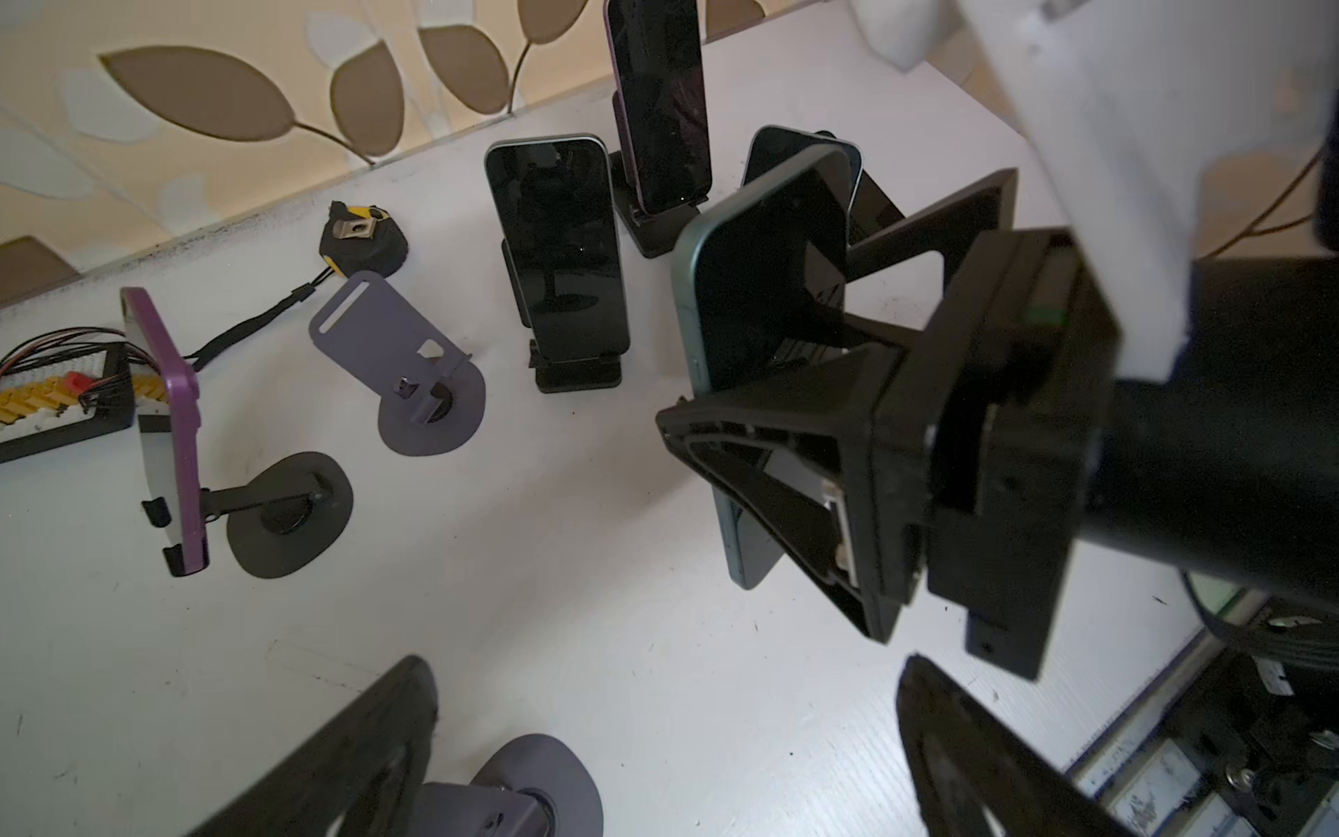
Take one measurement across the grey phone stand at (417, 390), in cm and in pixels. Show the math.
True span ≈ 12.8 cm
Edges: (323, 306), (470, 437)
Span in pixels = √((470 - 323)² + (437 - 306)²) = 197 px
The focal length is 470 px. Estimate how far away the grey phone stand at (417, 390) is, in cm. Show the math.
Depth = focal length × true span / span in pixels = 470 × 12.8 / 197 = 30.5 cm
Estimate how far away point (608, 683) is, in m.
0.301
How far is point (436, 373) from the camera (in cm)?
33.0
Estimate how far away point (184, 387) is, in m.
0.207
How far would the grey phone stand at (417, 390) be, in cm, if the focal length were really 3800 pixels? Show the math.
Depth = focal length × true span / span in pixels = 3800 × 12.8 / 197 = 246.9 cm
